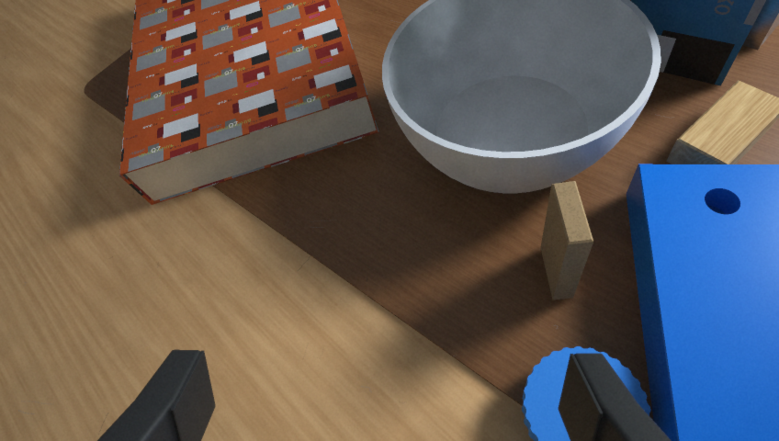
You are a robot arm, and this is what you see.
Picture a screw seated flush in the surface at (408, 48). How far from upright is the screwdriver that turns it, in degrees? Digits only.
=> 81
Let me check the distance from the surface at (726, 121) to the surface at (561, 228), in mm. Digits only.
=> 136
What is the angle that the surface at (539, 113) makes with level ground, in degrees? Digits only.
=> 0
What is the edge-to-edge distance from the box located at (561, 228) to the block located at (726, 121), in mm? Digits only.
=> 83
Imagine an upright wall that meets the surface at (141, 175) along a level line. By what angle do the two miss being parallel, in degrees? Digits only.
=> 0
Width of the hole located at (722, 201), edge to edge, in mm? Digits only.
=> 15
